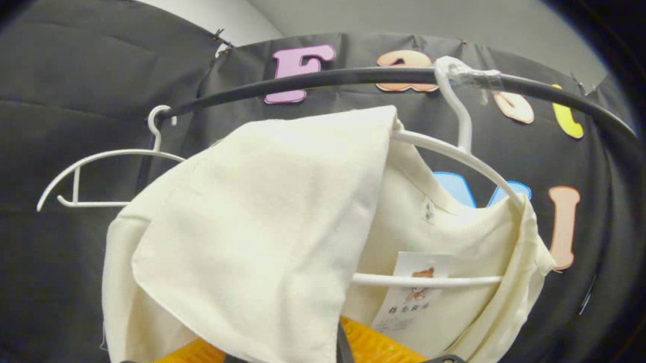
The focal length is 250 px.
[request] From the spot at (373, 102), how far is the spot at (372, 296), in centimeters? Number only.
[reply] 79.2
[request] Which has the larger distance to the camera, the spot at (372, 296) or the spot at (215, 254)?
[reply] spot at (372, 296)
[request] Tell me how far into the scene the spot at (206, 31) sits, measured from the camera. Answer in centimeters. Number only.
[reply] 92.3
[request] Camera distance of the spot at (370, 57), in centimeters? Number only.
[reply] 85.3
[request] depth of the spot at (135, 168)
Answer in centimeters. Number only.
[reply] 71.2
